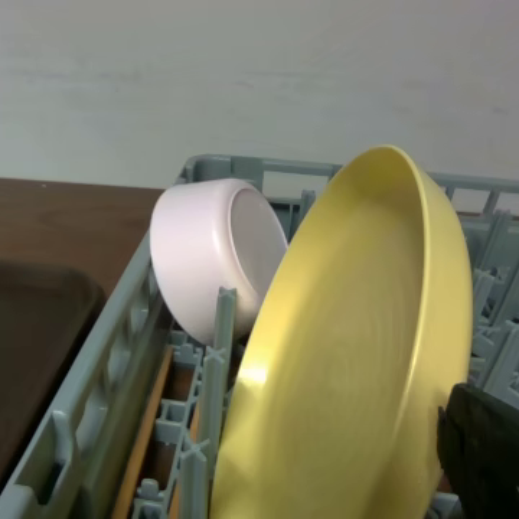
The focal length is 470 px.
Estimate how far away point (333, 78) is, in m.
0.534
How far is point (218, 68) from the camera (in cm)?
54.0
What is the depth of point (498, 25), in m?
0.496
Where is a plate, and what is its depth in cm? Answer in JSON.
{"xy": [356, 355], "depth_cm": 20.6}
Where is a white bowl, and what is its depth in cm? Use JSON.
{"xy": [218, 242], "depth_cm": 27.9}
